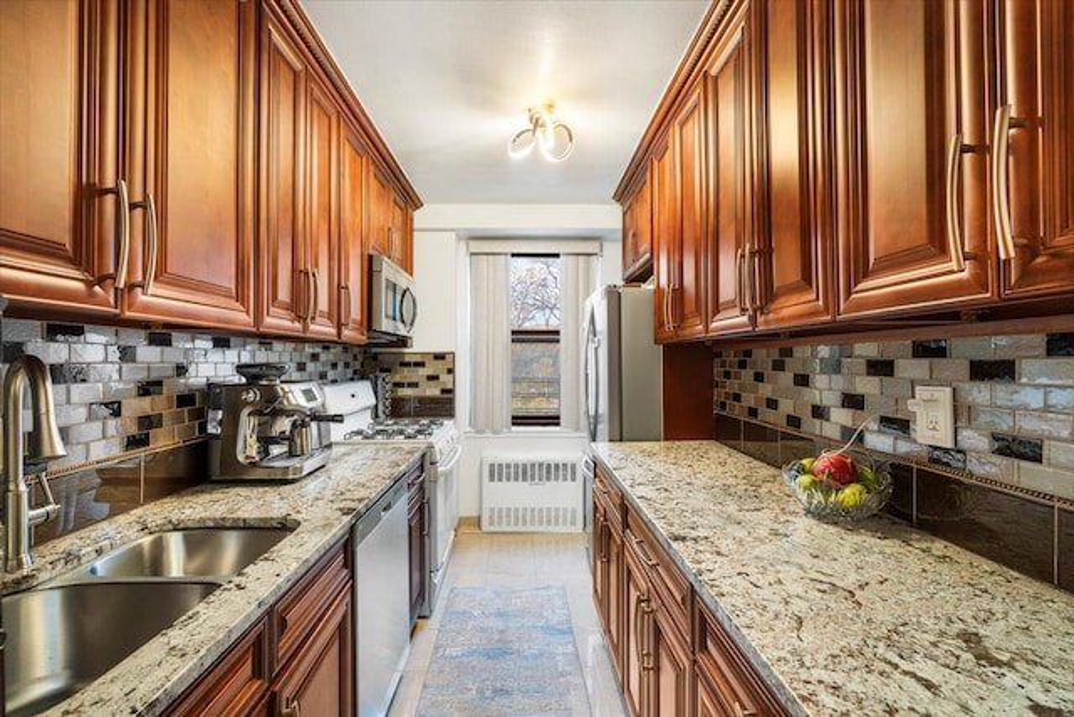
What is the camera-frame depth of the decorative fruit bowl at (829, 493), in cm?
122.4
